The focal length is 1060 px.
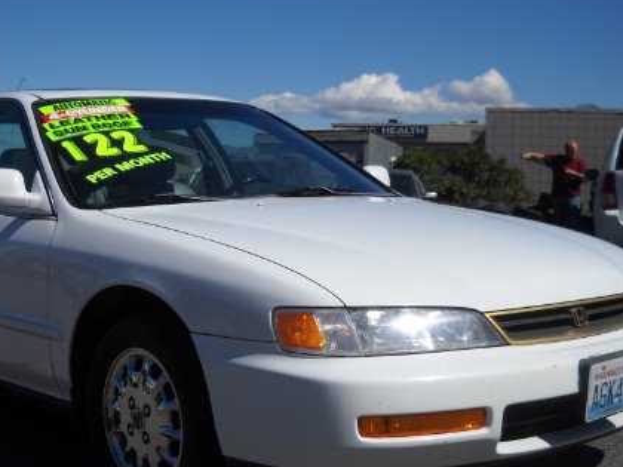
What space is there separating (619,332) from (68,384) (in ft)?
6.31

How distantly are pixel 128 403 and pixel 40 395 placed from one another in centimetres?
63

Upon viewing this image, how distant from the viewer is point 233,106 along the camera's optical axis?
16.7 feet

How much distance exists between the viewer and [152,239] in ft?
11.5

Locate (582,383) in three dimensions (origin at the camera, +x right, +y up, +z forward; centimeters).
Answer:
(82, -45, 324)

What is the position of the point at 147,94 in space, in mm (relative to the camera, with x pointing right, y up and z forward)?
(-737, 627, 4739)

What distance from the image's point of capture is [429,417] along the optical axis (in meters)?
2.99

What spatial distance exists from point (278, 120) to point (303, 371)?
2.44 m

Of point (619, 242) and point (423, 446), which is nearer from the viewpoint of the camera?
point (423, 446)

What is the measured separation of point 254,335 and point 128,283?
60 cm

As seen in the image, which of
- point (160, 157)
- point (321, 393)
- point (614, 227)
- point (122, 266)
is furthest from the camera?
point (614, 227)

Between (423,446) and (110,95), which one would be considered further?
(110,95)

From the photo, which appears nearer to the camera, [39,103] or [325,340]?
[325,340]

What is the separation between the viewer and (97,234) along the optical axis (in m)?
3.68

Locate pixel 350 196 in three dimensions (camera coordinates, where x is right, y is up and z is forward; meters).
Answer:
(0.17, 0.16, 4.50)

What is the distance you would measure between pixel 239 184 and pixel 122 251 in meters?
0.98

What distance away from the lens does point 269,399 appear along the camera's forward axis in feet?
9.86

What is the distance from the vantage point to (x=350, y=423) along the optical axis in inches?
116

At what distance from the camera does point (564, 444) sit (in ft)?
10.7

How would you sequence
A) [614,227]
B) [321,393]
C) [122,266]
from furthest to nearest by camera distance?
[614,227] → [122,266] → [321,393]

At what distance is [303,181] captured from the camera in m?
4.58

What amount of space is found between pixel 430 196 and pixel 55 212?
7.74 feet

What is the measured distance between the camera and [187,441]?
10.6 feet
